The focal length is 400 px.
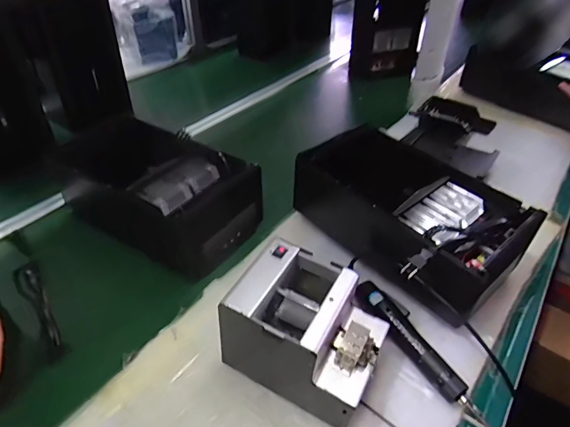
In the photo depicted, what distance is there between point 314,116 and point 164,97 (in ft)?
2.038

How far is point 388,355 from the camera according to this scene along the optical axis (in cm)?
56.9

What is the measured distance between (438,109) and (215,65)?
3.034 feet

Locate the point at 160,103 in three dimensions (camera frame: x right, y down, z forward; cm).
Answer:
(-50.3, -44.6, 163.1)

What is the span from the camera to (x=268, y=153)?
193.3 cm

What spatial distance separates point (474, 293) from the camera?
53.3 cm

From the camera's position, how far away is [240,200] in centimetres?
69.2

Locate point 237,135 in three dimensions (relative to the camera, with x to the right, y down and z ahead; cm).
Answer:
(-23.0, -37.6, 194.5)

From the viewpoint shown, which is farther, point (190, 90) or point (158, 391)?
point (190, 90)

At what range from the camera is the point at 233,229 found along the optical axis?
2.304ft

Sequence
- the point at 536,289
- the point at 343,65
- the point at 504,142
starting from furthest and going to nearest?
1. the point at 343,65
2. the point at 504,142
3. the point at 536,289

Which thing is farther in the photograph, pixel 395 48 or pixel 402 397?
pixel 395 48

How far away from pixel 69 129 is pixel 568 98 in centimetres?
128.8

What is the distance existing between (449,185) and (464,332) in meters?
0.239

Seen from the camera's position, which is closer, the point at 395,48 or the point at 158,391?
the point at 158,391

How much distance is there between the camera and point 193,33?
1.497m

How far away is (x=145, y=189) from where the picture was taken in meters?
0.682

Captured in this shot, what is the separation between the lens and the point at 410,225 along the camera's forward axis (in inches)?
23.84

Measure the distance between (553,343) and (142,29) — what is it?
1.574 meters

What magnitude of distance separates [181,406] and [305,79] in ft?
4.711

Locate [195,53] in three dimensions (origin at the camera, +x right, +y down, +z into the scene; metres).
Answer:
(-0.346, -0.616, 1.557)

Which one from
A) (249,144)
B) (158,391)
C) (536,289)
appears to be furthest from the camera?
(249,144)

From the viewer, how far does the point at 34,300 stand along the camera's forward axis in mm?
580
